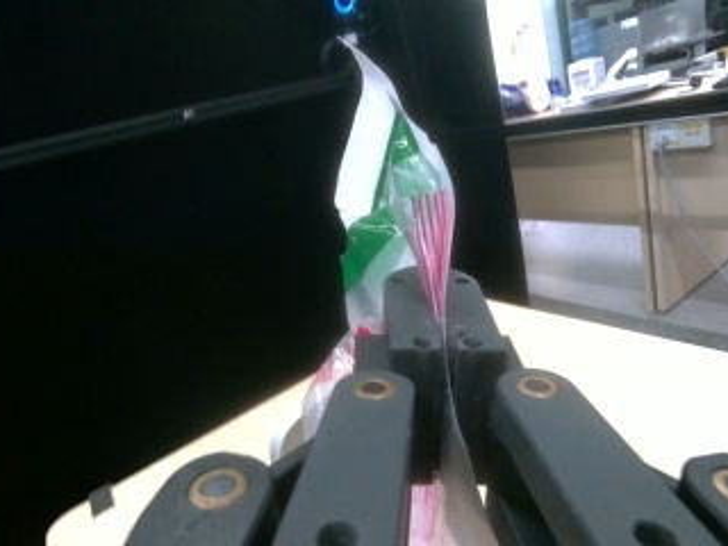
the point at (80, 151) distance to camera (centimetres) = 110.3
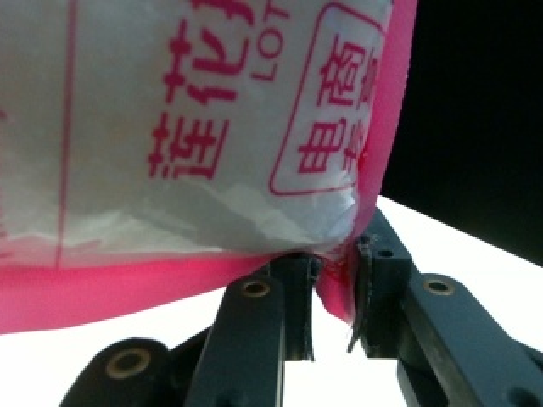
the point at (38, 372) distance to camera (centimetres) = 15.5
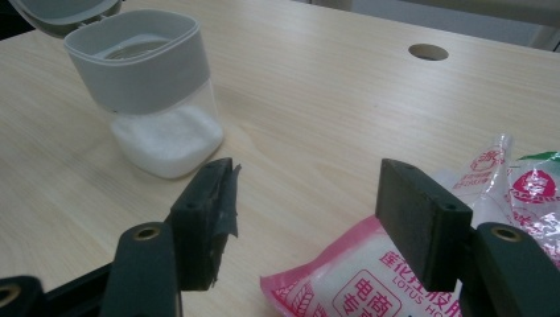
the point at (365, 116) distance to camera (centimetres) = 28.6
